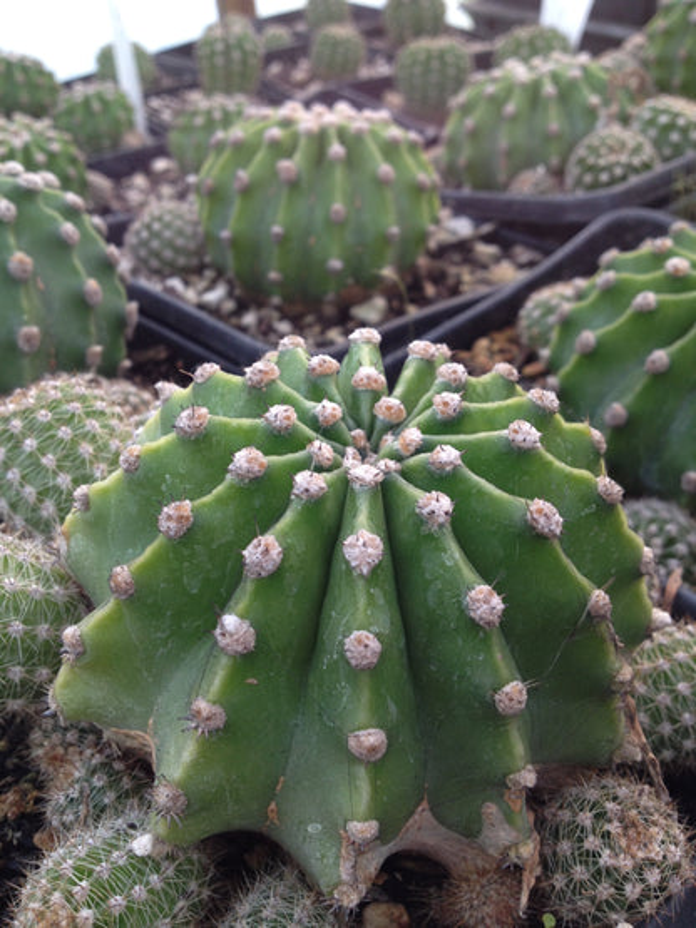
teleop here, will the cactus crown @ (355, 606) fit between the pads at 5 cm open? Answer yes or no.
No.
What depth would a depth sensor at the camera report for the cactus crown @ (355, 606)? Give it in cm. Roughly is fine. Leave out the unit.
22
